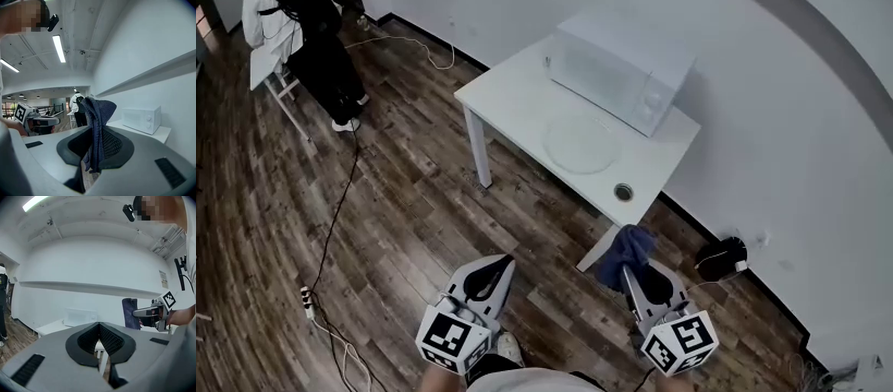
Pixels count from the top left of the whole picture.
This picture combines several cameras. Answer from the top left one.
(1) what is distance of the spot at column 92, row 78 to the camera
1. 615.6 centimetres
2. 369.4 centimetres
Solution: 2
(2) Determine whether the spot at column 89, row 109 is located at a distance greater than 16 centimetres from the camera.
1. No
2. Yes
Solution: 1
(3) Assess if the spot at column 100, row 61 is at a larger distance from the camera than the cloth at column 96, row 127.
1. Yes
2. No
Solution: 1
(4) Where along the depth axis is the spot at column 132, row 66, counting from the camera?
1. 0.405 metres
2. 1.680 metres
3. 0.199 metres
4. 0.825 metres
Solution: 4
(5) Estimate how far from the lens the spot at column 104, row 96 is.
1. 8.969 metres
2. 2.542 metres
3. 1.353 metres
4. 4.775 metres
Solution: 2
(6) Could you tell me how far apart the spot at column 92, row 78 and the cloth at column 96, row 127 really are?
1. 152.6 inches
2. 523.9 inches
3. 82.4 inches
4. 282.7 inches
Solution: 1
